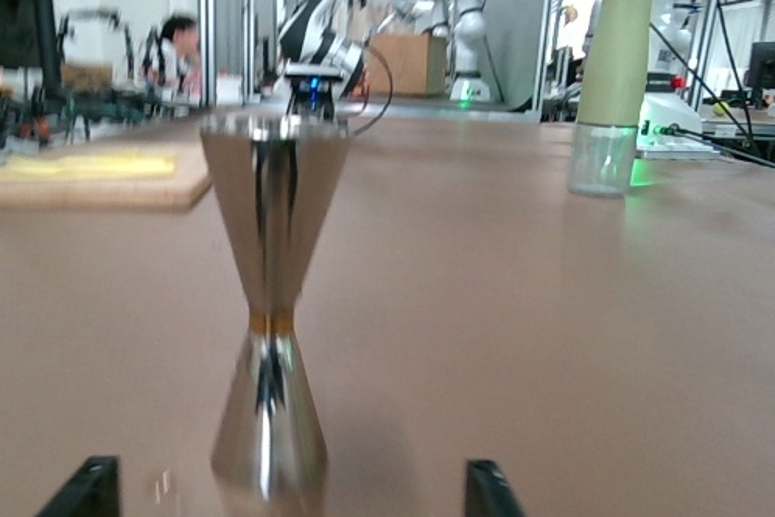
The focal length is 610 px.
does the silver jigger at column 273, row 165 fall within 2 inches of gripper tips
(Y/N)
N.
